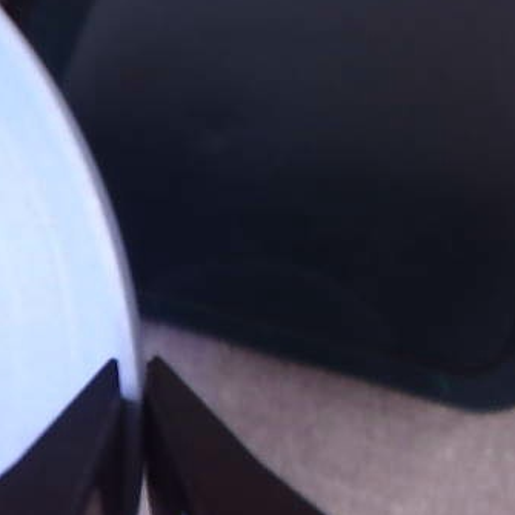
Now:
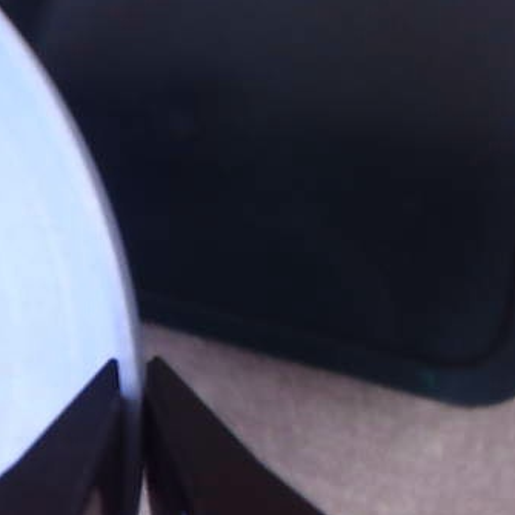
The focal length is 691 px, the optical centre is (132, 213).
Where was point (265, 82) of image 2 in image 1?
[291, 101]
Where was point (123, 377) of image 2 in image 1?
on the gripper
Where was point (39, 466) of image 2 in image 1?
on the gripper
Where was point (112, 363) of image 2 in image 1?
on the gripper
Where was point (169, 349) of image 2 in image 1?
[195, 354]
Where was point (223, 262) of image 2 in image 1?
[248, 270]
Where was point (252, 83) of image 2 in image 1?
[279, 102]
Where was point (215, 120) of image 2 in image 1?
[243, 136]
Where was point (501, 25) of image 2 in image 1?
out of view
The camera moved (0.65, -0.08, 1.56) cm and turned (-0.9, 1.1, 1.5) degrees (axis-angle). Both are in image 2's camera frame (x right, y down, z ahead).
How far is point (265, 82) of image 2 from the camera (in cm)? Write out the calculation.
Same point in image 1: (291, 101)
Lens distortion: small
With the camera's turn undone = (291, 101) rotated by (0.9, -1.1, -1.5) degrees = (274, 86)
Shift in x = 274 - 265 = 9 px, too small to triangulate
Depth by eye ~ 26.0 cm
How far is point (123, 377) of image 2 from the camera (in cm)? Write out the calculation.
Same point in image 1: it moves with the camera, so can't triangulate
Depth by eye ~ 10.4 cm
